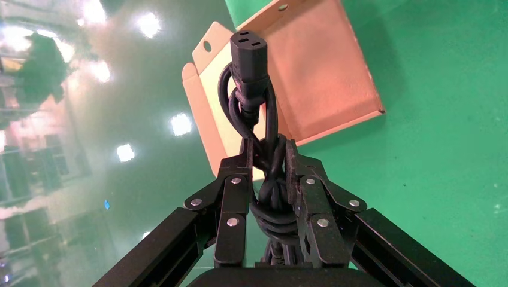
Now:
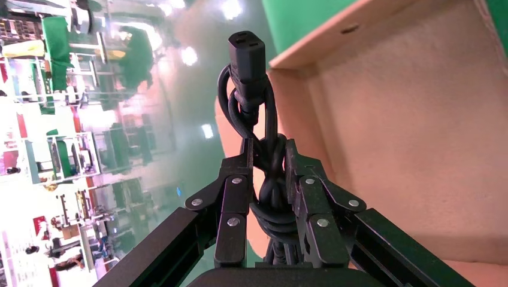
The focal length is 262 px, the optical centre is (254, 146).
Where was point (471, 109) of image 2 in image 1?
[342, 49]
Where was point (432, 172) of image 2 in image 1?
[328, 86]
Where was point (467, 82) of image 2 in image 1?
[339, 36]
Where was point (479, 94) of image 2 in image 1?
[344, 41]
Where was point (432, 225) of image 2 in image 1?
[331, 116]
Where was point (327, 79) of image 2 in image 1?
[271, 42]
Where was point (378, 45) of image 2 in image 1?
[298, 20]
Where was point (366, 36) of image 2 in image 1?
[291, 16]
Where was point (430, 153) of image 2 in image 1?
[327, 76]
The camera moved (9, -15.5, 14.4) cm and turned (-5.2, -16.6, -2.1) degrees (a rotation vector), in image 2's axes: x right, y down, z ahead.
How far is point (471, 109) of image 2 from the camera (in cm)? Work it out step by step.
Match in image 1: (342, 49)
Lens distortion: small
Without the rotation = (342, 49) rotated by (5.2, 16.6, 2.1) degrees = (450, 7)
Parallax in y = 7 − 109 = -102 px
Pixels from centre = 7 − 146 = -139 px
Depth = (focal length × move down − pixels from centre × move ahead) ÷ parallax = (262 × (-15.5) − (-139) × 14.4) ÷ (-102) = (-4061 − (-2001.6)) ÷ (-102) = -2059.4 ÷ (-102) = 20.2 cm
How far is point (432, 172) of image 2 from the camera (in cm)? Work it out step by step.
Match in image 1: (328, 86)
Lens distortion: small
Without the rotation = (328, 86) rotated by (5.2, 16.6, 2.1) degrees = (427, 54)
Parallax in y = 54 − 172 = -118 px
Pixels from centre = 54 − 146 = -92 px
Depth = (focal length × move down − pixels from centre × move ahead) ÷ parallax = (262 × (-15.5) − (-92) × 14.4) ÷ (-118) = (-4061 − (-1324.8)) ÷ (-118) = -2736.2 ÷ (-118) = 23.2 cm
